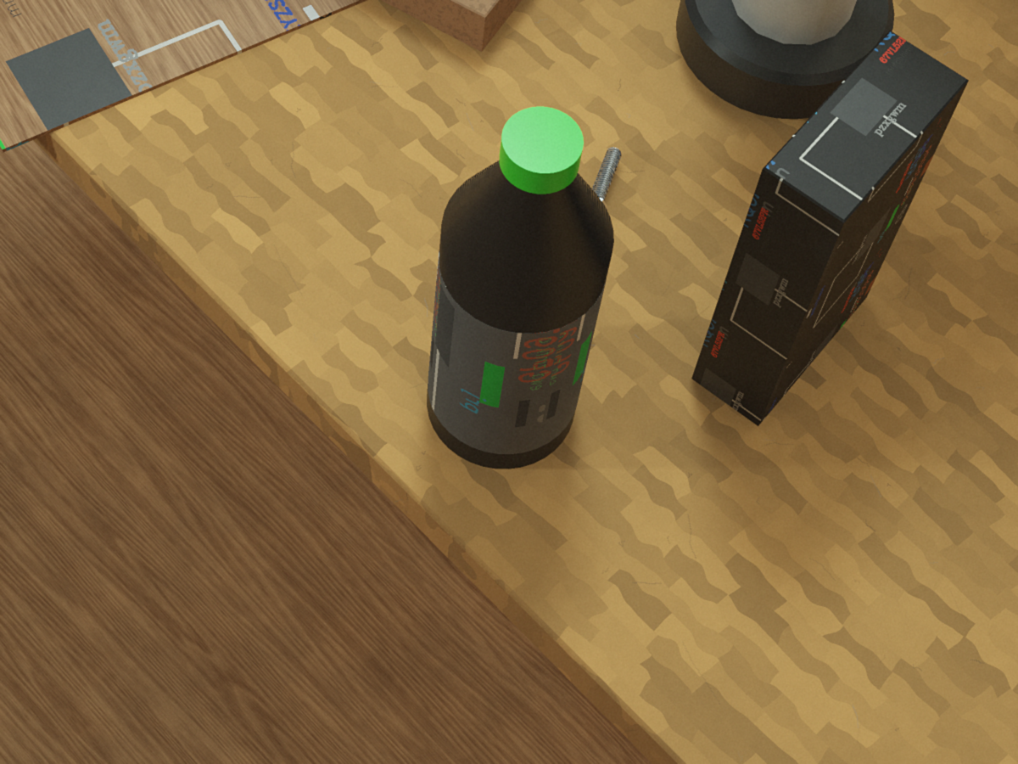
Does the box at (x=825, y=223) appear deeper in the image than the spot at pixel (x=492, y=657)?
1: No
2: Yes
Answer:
1: No
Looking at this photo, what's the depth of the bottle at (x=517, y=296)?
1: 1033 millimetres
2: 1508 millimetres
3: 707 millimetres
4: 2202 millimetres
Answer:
3: 707 millimetres
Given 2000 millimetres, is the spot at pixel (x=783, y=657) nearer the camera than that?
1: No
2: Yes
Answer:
2: Yes
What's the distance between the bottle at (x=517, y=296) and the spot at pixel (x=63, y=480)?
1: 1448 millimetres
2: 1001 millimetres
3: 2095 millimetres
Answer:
2: 1001 millimetres
